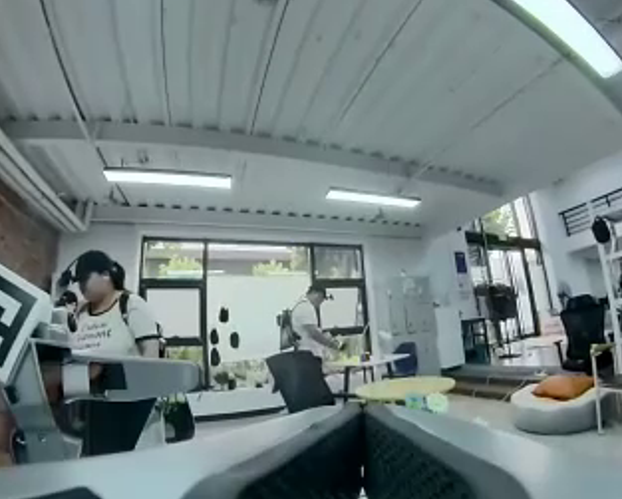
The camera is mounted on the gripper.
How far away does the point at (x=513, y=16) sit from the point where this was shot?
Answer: Roughly 122.7 centimetres
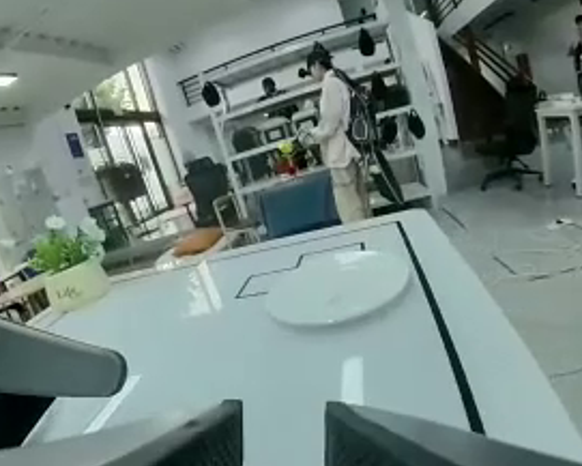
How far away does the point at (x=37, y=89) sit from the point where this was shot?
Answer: Roughly 353.8 centimetres
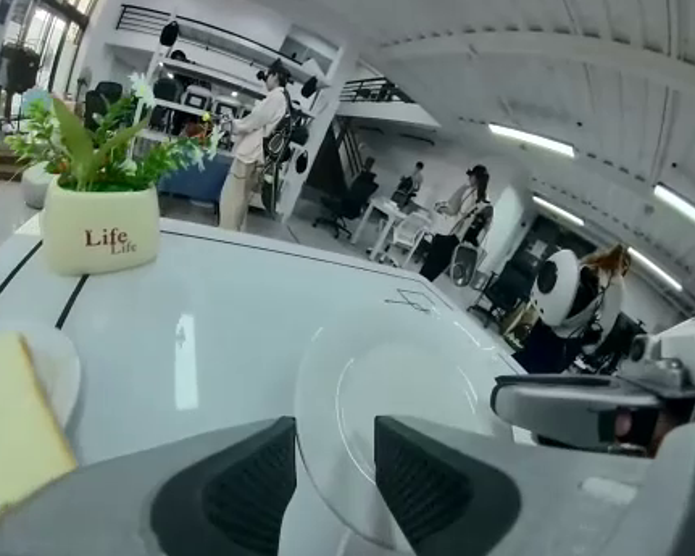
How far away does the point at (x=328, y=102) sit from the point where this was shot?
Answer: Roughly 284.0 centimetres
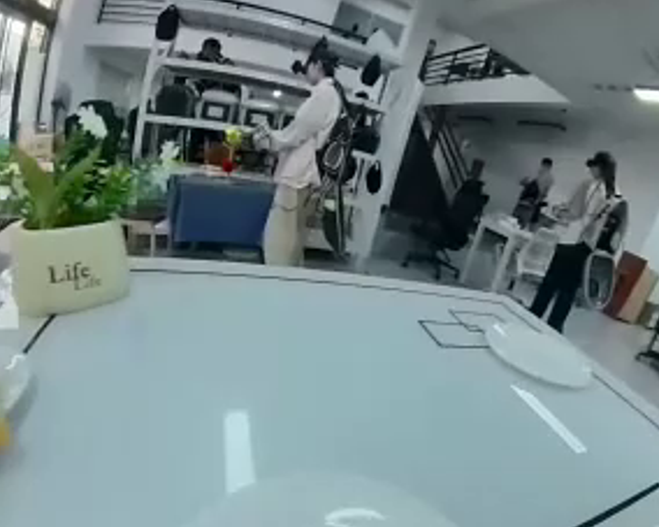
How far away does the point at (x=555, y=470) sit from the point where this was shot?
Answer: Roughly 18.9 centimetres
